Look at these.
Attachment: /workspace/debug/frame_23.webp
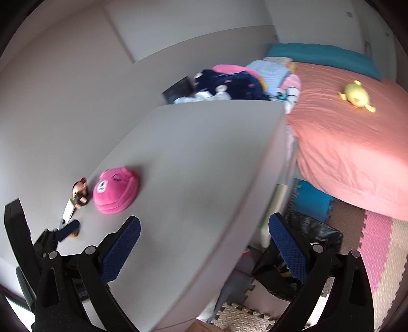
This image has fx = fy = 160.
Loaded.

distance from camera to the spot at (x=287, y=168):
55.3cm
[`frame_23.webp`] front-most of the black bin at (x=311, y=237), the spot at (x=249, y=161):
the spot at (x=249, y=161)
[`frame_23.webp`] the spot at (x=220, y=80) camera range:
55.3cm
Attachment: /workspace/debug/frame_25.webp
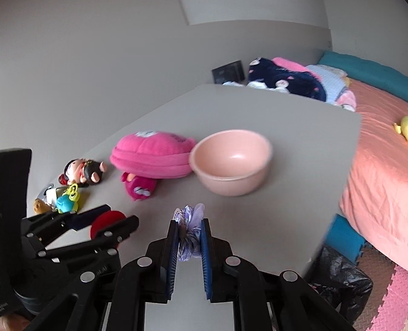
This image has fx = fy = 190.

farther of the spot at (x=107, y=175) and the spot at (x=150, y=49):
the spot at (x=150, y=49)
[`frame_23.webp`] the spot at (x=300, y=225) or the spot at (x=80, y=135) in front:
the spot at (x=80, y=135)
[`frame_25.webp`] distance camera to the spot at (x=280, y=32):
79.7cm
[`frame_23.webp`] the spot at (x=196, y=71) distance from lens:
68.0cm
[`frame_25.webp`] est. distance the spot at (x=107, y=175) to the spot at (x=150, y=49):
36.2cm
